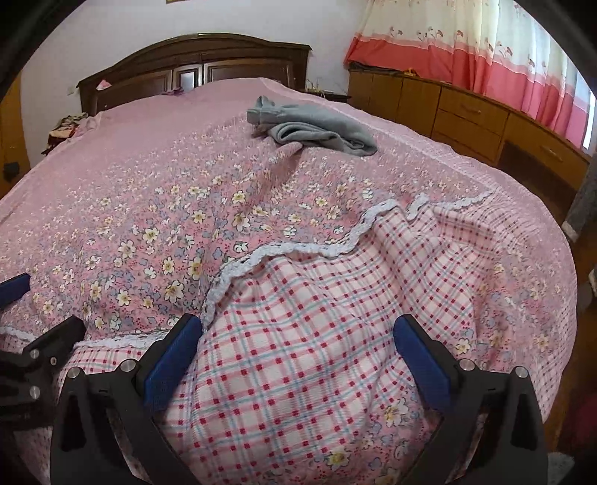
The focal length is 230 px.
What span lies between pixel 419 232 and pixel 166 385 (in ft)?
0.52

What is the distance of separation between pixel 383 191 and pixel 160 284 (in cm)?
16.4

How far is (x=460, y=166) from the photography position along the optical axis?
11.50 inches

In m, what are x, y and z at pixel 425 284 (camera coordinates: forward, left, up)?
(0.113, -0.069, -0.018)

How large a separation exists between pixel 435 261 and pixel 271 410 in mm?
114

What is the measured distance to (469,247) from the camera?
0.13 meters

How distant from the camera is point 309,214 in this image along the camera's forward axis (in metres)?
0.17

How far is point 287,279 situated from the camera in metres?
0.11

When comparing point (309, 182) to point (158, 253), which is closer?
point (158, 253)

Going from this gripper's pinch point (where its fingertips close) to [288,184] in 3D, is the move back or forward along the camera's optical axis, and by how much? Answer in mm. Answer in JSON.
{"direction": "forward", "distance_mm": 72}

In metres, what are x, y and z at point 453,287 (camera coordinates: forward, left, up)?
(0.106, -0.085, -0.020)

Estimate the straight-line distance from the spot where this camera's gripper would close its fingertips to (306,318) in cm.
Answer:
3.6

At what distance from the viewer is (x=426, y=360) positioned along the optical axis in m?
0.07

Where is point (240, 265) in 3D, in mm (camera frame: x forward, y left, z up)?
(115, 30, -7)

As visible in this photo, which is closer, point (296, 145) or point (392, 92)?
point (296, 145)

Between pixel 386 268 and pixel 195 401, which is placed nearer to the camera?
pixel 195 401

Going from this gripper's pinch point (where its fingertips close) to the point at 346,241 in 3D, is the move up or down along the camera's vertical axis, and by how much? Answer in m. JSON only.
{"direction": "up", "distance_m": 0.042}

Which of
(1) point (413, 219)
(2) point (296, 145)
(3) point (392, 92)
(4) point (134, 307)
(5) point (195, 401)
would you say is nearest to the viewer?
(5) point (195, 401)

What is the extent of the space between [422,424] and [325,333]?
2.29 inches

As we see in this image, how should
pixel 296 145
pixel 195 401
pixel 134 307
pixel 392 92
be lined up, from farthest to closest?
pixel 392 92 > pixel 296 145 > pixel 134 307 > pixel 195 401

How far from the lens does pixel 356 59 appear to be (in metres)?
1.44

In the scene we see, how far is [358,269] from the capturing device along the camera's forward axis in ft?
0.42

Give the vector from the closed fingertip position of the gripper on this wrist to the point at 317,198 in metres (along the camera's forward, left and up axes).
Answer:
(0.052, -0.013, 0.078)

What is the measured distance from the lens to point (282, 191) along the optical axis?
0.19m

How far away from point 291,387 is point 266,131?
315 mm

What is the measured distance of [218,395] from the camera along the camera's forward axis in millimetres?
67

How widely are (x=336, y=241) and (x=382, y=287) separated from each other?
4.1 cm
